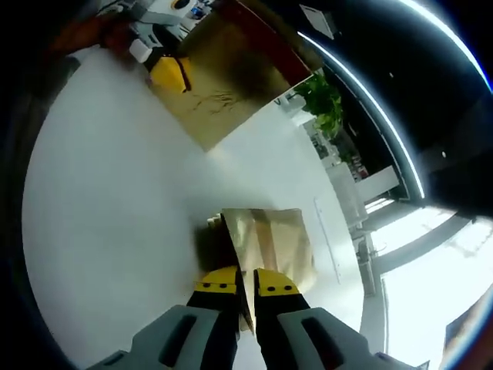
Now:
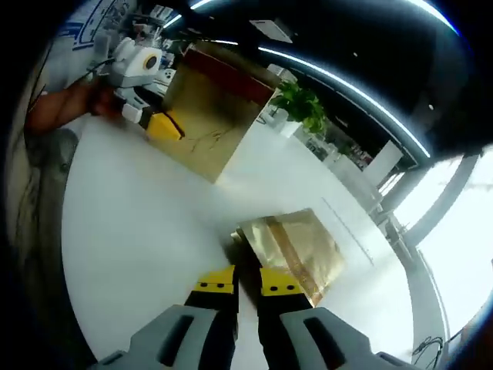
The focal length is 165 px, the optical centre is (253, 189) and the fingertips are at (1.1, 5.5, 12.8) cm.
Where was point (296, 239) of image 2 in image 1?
[280, 241]
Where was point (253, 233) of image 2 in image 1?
[237, 225]
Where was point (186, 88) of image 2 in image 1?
[211, 40]
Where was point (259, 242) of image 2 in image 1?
[241, 236]
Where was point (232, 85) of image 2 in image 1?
[265, 51]
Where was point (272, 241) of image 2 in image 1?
[254, 238]
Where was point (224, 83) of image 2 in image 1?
[257, 45]
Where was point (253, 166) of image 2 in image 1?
[254, 146]
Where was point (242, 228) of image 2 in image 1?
[224, 215]
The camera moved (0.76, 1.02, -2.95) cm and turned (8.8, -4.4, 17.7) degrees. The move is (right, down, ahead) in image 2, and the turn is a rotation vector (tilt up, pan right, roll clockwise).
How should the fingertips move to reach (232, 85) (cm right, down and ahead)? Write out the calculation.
Same point in image 1: (265, 51)
Lens distortion: too large to triangulate
Estimated depth ≈ 15.8 cm
Right of the camera ≈ -2.4 cm
Down from the camera ≈ -11.8 cm
From the fingertips = (right, down, depth) - fingertips = (-2.4, -11.8, 15.8) - (1.1, 5.5, 12.8) = (-3.5, -17.3, 3.0) cm
Would the fingertips close on that exact spot? no
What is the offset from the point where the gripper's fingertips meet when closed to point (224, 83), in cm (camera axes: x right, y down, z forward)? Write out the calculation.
Same point in image 1: (257, 45)
Lens distortion: too large to triangulate
Estimated depth ≈ 15.6 cm
Right of the camera ≈ -3.2 cm
Down from the camera ≈ -12.0 cm
From the fingertips = (right, down, depth) - fingertips = (-3.2, -12.0, 15.6) - (1.1, 5.5, 12.8) = (-4.3, -17.5, 2.8) cm
Would the fingertips close on that exact spot? no
